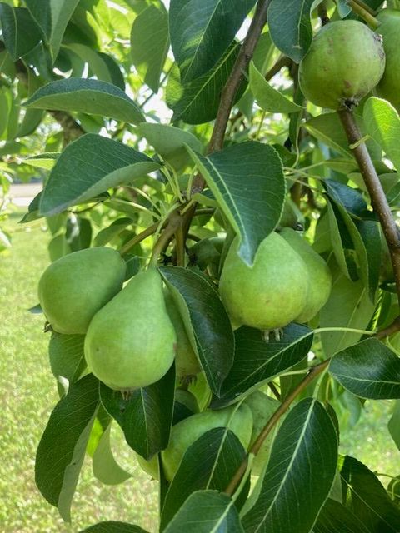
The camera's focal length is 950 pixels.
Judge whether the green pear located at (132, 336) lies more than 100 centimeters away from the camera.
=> No
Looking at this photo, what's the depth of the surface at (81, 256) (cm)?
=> 61.7 centimeters
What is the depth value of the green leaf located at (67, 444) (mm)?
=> 673 millimeters
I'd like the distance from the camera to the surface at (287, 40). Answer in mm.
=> 637 millimeters
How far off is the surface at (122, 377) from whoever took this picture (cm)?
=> 56.4 centimeters
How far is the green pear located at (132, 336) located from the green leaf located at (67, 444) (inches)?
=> 5.9 inches
